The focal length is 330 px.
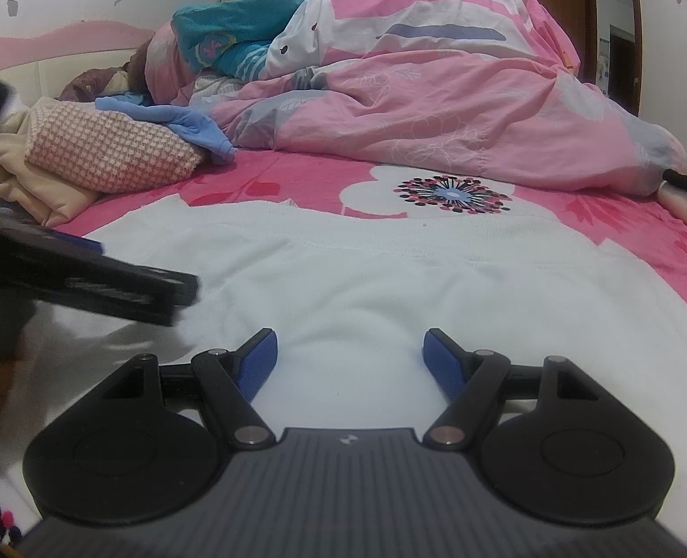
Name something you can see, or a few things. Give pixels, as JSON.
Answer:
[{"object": "seamed ribbed band", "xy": [432, 249]}]

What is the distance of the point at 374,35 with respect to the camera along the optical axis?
56.5 centimetres

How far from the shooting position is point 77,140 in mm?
335

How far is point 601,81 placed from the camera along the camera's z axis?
1.739 metres

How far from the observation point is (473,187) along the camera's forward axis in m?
0.386

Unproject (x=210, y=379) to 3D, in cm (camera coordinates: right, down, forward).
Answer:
(-3.6, 2.8, 8.2)

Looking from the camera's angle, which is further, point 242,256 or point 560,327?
point 242,256

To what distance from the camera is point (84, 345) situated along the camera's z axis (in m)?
0.138

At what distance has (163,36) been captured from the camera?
0.741 m

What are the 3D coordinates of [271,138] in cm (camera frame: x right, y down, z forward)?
(-13.1, -25.3, 55.3)

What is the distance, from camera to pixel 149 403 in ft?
0.204

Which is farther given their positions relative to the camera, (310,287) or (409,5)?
(409,5)

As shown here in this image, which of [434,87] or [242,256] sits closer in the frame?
[242,256]

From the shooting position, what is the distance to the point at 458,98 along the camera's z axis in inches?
17.32

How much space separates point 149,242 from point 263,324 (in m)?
0.151

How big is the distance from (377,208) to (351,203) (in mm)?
29

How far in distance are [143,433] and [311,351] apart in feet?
0.338

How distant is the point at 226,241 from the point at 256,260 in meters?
0.038
